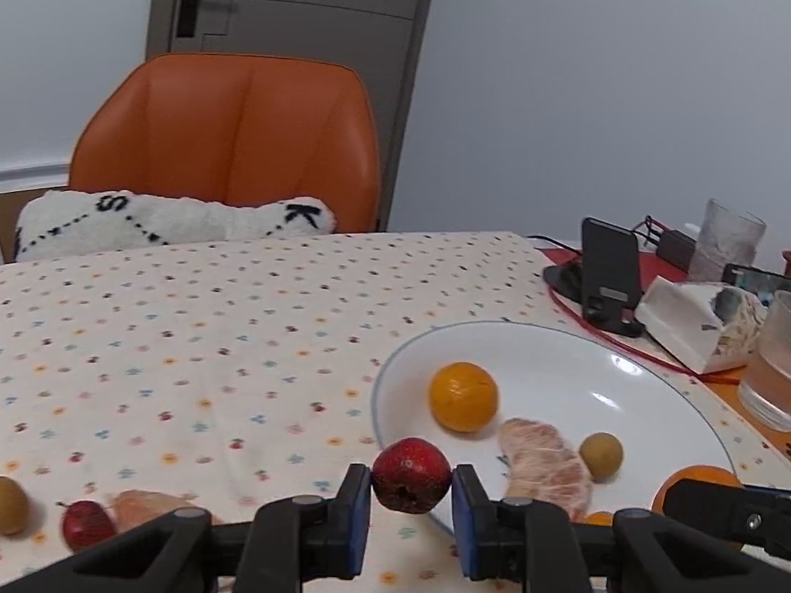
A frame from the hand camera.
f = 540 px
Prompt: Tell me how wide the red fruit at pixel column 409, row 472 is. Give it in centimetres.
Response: 2.3cm

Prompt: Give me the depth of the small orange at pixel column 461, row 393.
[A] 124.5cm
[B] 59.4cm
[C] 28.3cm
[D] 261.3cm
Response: C

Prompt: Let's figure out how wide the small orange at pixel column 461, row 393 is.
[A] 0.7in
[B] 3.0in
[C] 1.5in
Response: C

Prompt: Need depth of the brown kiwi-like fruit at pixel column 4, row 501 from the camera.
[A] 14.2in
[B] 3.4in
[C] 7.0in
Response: C

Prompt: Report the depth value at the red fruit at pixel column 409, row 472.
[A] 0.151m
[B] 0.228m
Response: A

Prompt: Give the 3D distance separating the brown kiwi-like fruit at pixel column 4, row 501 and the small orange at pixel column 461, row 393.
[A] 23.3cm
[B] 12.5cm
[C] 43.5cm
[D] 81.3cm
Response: A

